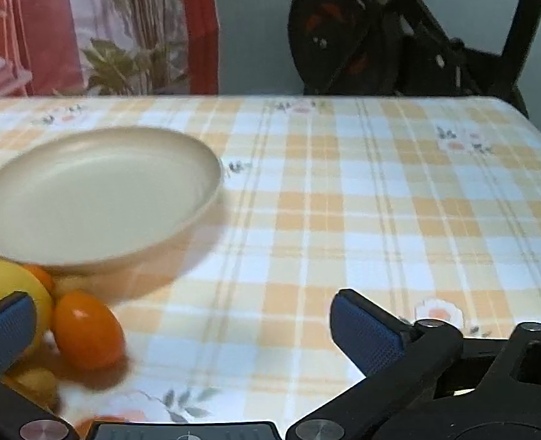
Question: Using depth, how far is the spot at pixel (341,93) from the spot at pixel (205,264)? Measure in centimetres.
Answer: About 125.7 centimetres, straight-line.

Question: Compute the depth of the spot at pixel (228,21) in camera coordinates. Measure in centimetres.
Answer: Somewhere near 150.7 centimetres.

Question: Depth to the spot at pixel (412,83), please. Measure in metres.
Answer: That's 1.264 metres.

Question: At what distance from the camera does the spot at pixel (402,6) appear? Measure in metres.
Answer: Somewhere near 1.151 metres.

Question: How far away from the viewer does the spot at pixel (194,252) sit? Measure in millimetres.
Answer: It's 309 millimetres away.

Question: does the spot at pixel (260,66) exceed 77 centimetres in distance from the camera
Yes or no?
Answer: Yes

